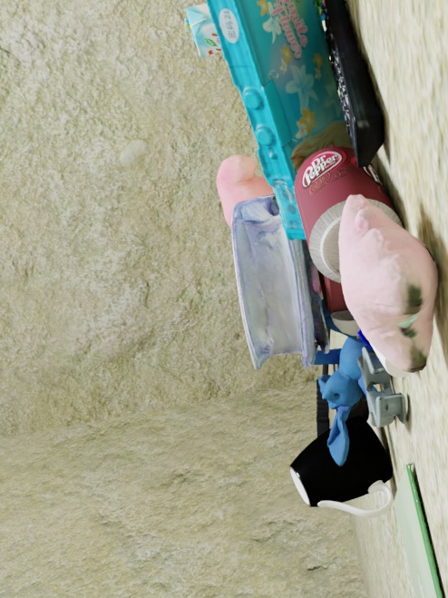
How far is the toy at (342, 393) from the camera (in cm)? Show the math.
Edges: (348, 335), (342, 465)
Actual span parallel to the image plane ≈ 14.0 cm
Apparent span = √((348 − 342)² + (465 − 335)²) = 130 px
Focal length ≈ 830 px
Depth = focal length × actual span ÷ apparent span = 830 × 14.0 ÷ 130 = 89.4 cm
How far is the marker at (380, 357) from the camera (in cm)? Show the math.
Edges: (356, 333), (404, 377)
Actual span parallel to the image plane ≈ 5.1 cm
Apparent span = √((404 − 356)² + (377 − 333)²) = 65 px
Depth = focal length × actual span ÷ apparent span = 830 × 5.1 ÷ 65 = 65.1 cm
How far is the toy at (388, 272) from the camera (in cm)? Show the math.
Edges: (387, 215), (387, 369)
Actual span parallel to the image plane ≈ 8.6 cm
Apparent span = 369 − 215 = 154 px
Depth = focal length × actual span ÷ apparent span = 830 × 8.6 ÷ 154 = 46.4 cm
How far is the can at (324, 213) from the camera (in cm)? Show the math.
Edges: (327, 147), (397, 224)
Actual span parallel to the image plane ≈ 7.4 cm
Apparent span = √((397 − 327)² + (224 − 147)²) = 104 px
Depth = focal length × actual span ÷ apparent span = 830 × 7.4 ÷ 104 = 59.1 cm
